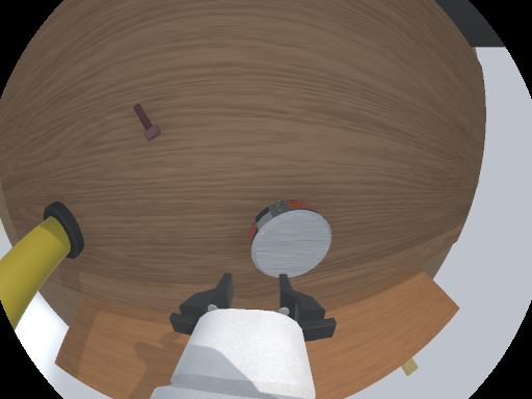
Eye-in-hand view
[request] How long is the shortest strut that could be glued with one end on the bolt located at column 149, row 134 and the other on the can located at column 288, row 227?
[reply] 124 mm
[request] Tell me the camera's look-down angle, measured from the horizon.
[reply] 66°
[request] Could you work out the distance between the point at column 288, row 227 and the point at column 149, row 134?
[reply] 147 mm
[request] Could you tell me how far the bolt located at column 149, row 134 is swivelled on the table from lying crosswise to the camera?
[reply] 61°
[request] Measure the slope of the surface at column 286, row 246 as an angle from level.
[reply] 0°
